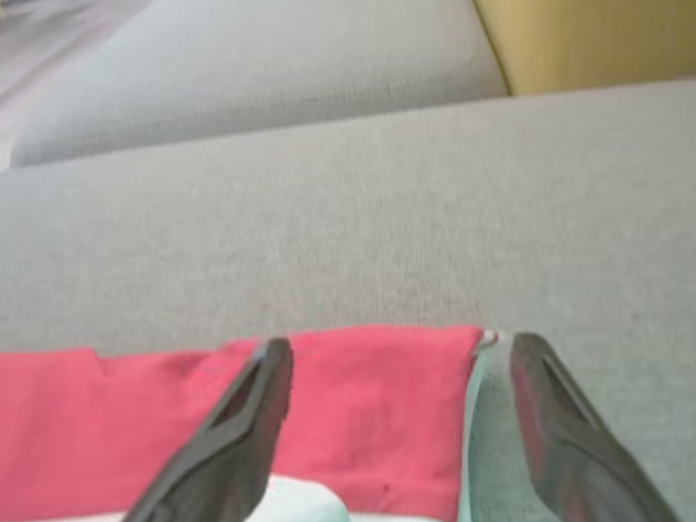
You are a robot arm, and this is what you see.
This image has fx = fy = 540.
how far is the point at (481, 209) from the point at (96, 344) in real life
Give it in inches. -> 7.3 inches or so.
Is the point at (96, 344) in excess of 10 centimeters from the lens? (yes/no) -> yes
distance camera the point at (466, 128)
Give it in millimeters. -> 345 millimeters or so.
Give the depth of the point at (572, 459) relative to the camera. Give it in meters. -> Maybe 0.076 meters.
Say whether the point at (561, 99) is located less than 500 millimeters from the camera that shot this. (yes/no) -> yes
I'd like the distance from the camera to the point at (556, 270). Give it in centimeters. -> 22.0 centimeters from the camera.
